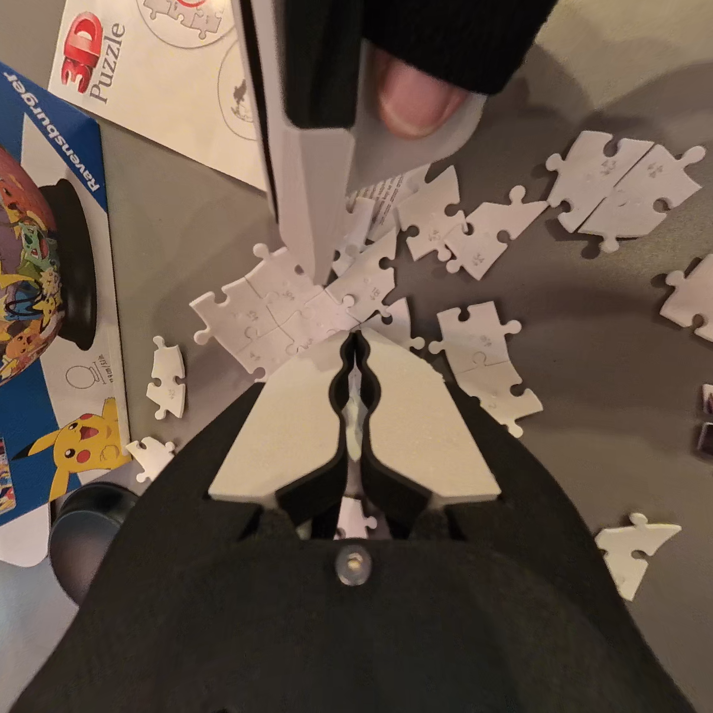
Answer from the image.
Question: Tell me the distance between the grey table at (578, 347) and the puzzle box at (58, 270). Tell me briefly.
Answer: approx 24.1 centimetres

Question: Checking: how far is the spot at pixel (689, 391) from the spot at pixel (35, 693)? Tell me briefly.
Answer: roughly 19.8 centimetres

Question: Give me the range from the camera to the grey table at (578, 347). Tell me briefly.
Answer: Somewhere near 12.8 centimetres.

